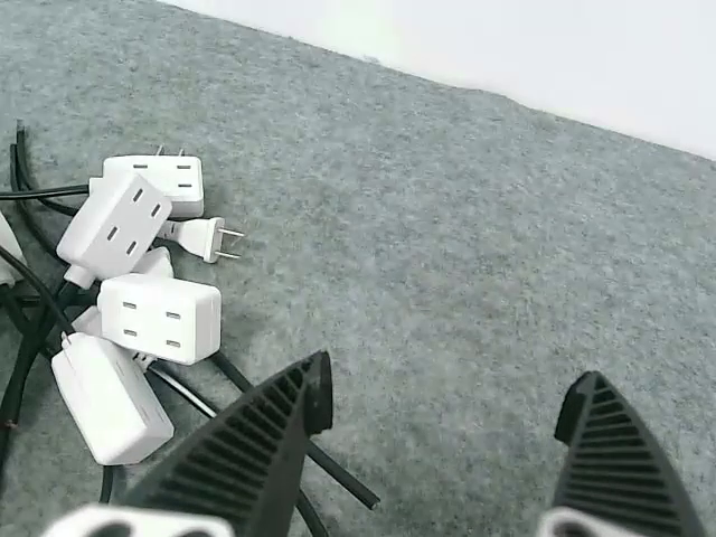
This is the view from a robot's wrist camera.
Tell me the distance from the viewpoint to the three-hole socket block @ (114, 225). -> Around 23.3 centimeters
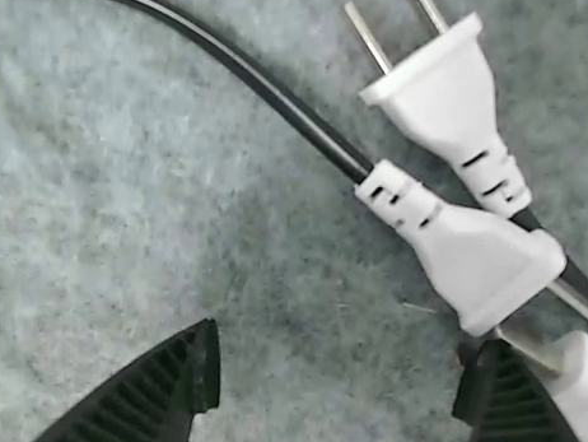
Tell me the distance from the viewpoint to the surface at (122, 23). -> Around 11.9 centimeters
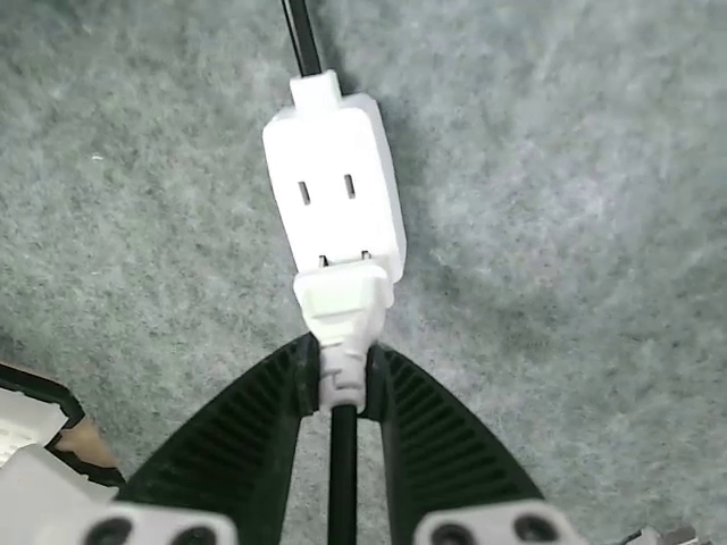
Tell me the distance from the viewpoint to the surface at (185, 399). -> Around 21.5 centimeters
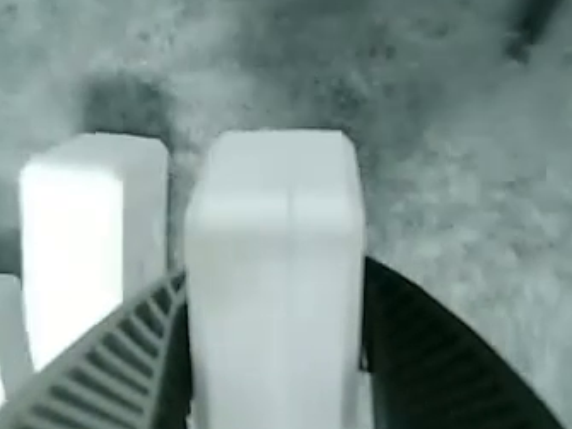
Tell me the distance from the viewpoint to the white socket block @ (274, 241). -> Around 9.8 centimeters
